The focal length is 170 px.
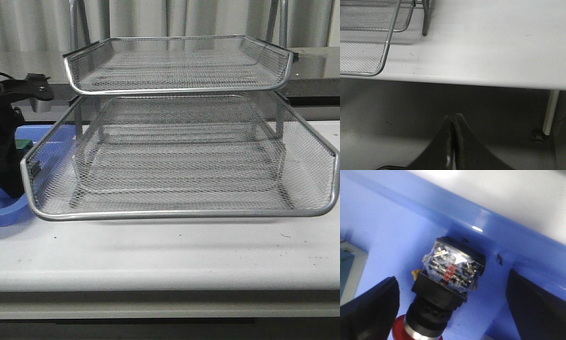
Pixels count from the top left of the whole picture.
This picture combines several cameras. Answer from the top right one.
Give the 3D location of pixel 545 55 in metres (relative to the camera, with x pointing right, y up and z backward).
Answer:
(0.204, 0.055, -0.381)

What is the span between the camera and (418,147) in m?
1.02

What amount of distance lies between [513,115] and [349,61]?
91.1 centimetres

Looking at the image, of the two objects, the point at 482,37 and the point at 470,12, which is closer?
the point at 482,37

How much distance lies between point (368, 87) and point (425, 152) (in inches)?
49.63

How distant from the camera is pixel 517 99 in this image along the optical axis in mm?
1078

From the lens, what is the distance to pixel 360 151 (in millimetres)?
1032

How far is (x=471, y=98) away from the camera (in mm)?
1103

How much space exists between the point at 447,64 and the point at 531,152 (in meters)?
0.82

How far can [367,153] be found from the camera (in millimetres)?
1026

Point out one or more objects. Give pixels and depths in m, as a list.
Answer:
- floor (393,117): 1.101 m

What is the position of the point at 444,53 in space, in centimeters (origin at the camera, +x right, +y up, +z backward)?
(-1.7, 6.2, -40.0)

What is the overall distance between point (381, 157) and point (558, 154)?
948 mm

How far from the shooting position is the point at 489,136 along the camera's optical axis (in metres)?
1.01

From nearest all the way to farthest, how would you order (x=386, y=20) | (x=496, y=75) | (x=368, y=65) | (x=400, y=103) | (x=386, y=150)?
1. (x=496, y=75)
2. (x=368, y=65)
3. (x=386, y=20)
4. (x=386, y=150)
5. (x=400, y=103)

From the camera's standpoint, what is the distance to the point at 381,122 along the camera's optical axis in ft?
3.58

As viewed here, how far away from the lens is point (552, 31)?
40.7cm

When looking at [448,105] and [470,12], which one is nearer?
[470,12]
